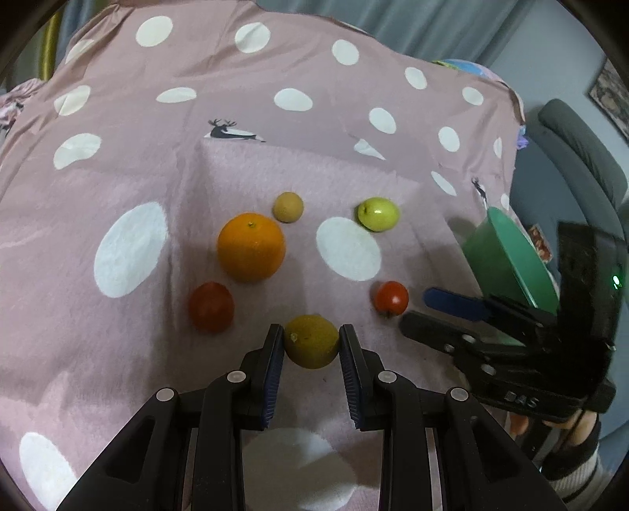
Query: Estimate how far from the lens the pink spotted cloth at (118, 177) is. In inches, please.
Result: 6.1 inches
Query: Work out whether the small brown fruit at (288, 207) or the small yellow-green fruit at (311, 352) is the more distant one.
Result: the small brown fruit
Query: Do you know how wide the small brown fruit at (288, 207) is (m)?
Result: 0.026 metres
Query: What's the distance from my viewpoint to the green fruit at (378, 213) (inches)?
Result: 8.8 inches
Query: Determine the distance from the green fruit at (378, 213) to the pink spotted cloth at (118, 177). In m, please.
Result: 0.251 metres
